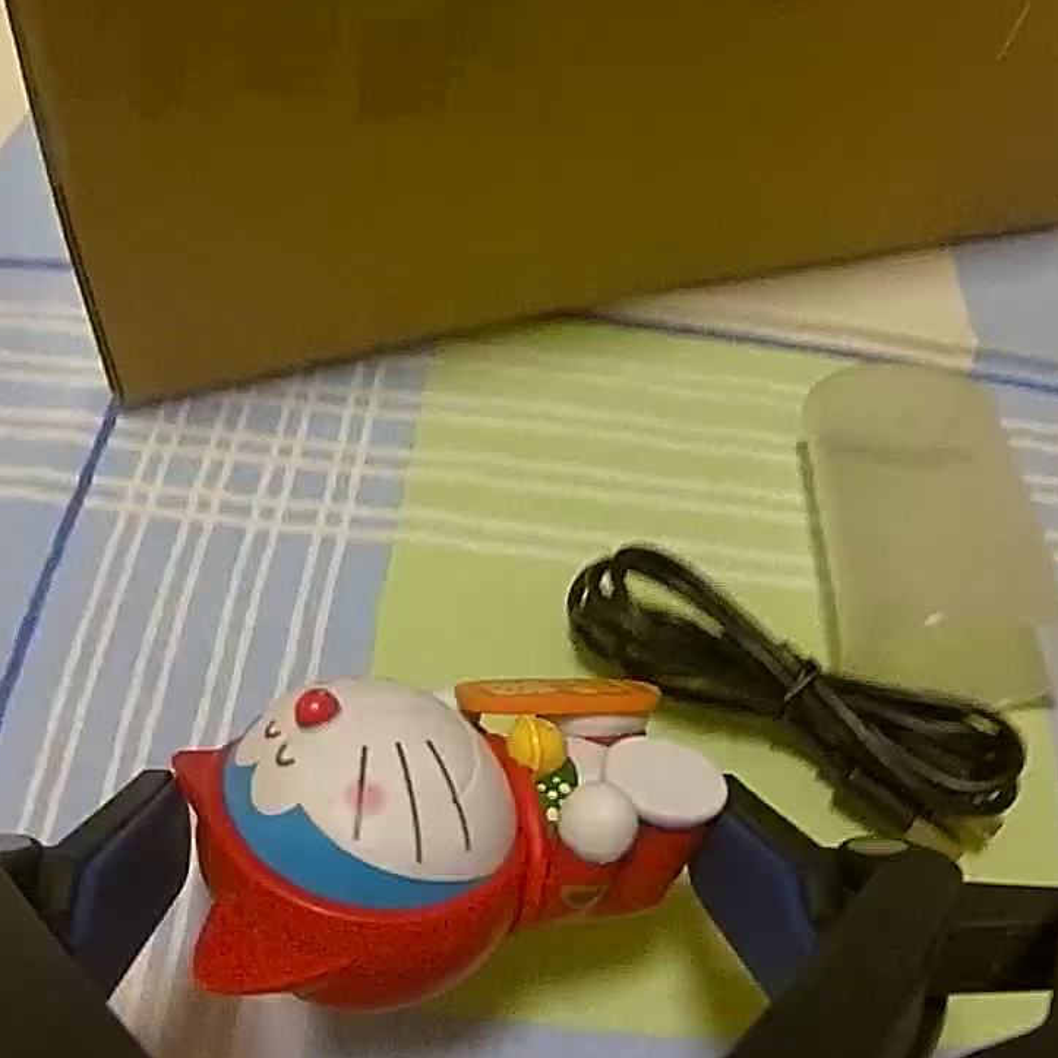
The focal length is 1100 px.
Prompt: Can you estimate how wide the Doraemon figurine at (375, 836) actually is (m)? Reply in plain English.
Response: The Doraemon figurine at (375, 836) is roughly 0.034 m across.

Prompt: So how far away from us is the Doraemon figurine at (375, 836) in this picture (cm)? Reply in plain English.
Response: From the viewpoint of this photo, the Doraemon figurine at (375, 836) is 12.1 cm away.

